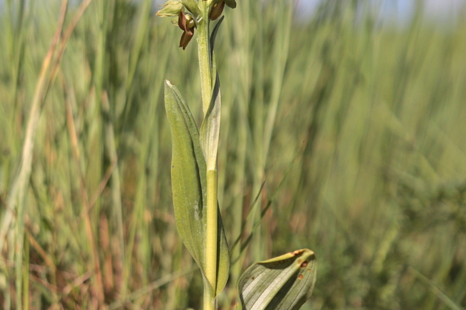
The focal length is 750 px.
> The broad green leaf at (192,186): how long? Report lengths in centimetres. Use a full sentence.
Physically, the broad green leaf at (192,186) is about 6.2 cm in length.
